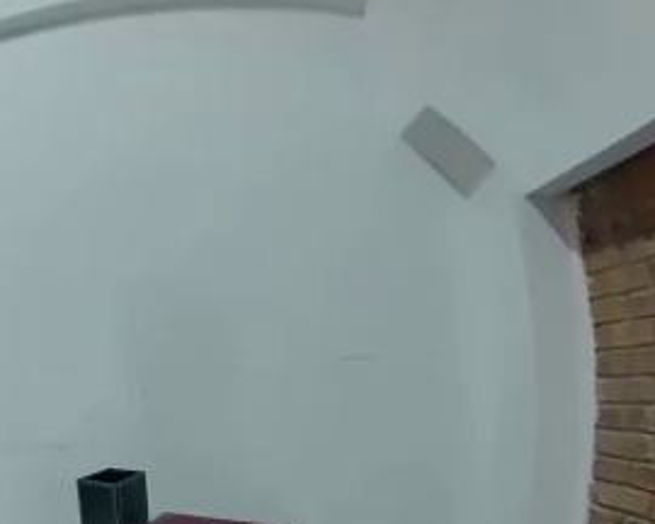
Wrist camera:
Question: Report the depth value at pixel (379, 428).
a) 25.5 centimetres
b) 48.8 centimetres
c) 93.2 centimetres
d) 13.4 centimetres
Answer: c

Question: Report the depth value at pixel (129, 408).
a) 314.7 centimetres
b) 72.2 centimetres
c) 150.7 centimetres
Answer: b

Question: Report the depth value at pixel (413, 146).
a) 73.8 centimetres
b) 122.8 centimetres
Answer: b

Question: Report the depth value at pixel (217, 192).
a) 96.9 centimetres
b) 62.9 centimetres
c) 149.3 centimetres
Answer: a

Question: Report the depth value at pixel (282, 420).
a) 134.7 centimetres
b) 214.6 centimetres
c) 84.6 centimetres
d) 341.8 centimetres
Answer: c

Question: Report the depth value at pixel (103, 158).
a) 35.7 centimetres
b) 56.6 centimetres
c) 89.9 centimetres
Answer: c

